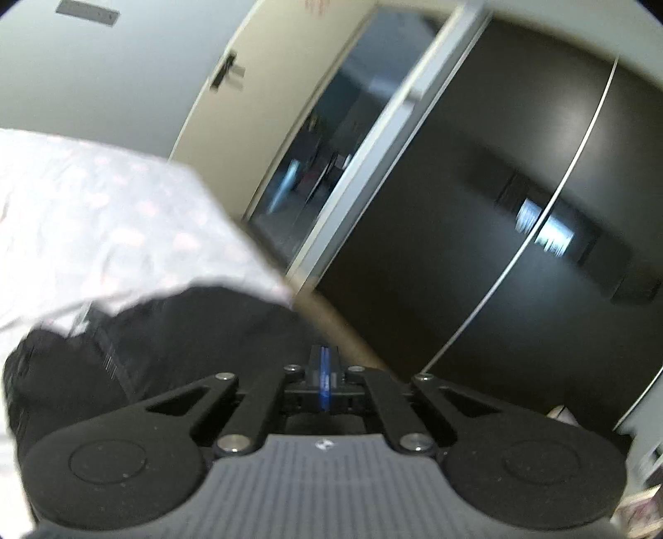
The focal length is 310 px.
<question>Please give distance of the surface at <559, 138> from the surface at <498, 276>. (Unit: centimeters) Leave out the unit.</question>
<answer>73</answer>
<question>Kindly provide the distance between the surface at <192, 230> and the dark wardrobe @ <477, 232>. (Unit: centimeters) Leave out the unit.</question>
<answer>118</answer>
